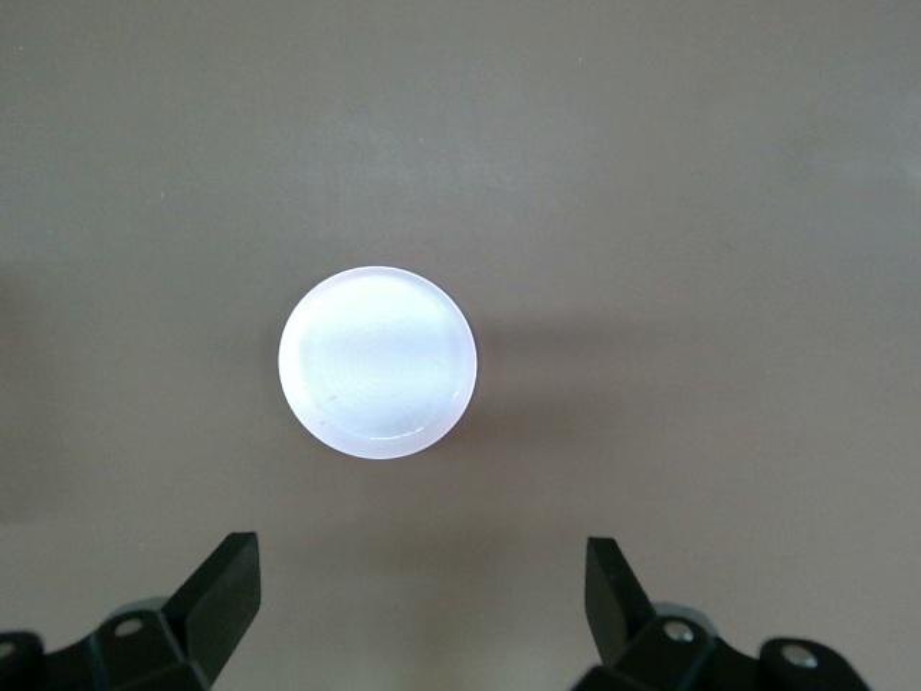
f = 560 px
Operator: Determine whether the white plate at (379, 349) is within 8.7 inches of the end-effector fingertips. Reply YES or NO.
Robot: NO
